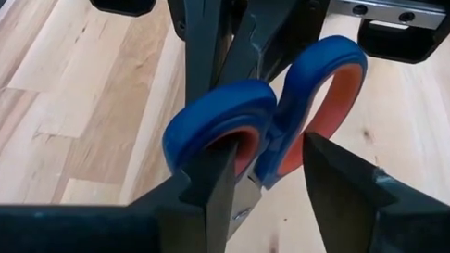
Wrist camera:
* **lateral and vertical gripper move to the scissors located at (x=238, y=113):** 1.0 cm to the left / 2.0 cm up.
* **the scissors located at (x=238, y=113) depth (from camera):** 8.5 cm.
